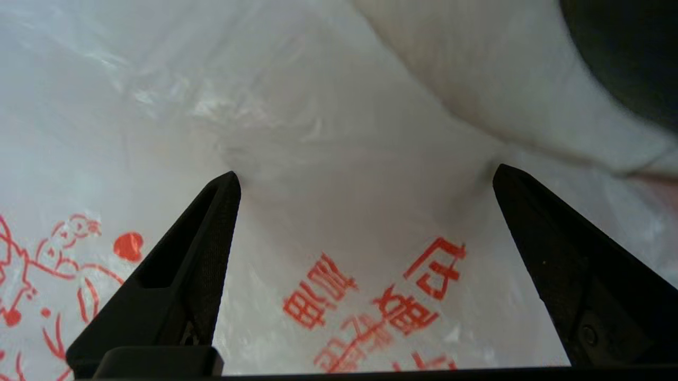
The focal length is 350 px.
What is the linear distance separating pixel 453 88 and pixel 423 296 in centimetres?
8.6

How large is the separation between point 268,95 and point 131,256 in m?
0.105

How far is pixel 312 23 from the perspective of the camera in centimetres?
13.2

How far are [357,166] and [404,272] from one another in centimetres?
4.9

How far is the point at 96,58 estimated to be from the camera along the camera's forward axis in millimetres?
142

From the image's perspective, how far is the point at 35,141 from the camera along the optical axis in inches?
6.07

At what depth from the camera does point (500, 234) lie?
0.132m

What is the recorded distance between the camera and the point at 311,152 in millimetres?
142

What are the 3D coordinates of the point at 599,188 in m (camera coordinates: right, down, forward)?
(0.093, -0.002, 0.120)

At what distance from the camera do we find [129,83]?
144mm

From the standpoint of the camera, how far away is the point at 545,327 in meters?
0.134

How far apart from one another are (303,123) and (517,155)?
0.083 m

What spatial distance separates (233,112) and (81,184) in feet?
0.288

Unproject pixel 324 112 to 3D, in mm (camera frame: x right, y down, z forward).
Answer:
(-5, -33, 139)

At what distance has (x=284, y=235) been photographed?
142 millimetres

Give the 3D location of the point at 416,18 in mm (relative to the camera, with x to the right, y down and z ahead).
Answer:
(28, -64, 123)

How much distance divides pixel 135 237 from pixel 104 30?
9.2cm

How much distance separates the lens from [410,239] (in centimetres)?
13.6
